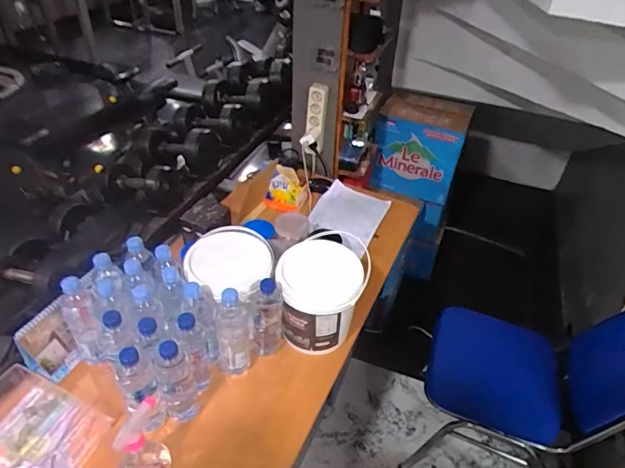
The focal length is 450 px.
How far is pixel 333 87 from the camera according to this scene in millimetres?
1510

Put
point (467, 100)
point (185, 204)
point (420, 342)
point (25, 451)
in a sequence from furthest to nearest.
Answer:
point (420, 342) > point (467, 100) > point (185, 204) > point (25, 451)

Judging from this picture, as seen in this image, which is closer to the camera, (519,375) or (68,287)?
(68,287)

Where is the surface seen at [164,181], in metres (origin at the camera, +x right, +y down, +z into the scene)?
(-0.461, -0.165, 1.389)

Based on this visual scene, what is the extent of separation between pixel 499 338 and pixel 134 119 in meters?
2.105

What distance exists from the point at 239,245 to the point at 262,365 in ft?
0.969

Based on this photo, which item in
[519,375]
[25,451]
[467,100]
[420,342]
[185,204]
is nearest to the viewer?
[25,451]

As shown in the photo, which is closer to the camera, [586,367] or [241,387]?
[241,387]

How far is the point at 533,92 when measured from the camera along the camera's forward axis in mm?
1722

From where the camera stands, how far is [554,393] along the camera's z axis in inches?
62.08

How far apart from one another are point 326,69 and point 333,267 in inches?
32.95

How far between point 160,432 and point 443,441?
126.4 cm

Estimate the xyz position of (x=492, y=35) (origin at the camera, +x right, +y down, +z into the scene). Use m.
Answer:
(0.648, -0.718, 1.608)

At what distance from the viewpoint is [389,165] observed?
6.908ft

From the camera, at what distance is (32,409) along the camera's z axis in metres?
0.941

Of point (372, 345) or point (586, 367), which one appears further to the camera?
point (372, 345)

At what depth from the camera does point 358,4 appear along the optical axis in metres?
1.445

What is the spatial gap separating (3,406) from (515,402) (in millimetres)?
1571

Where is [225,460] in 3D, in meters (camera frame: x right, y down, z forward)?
(-0.173, 0.449, 0.883)

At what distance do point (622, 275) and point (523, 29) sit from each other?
3.869 feet

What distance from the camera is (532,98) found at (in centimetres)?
174.5

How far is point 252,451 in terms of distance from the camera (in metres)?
0.896

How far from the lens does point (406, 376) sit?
6.701ft
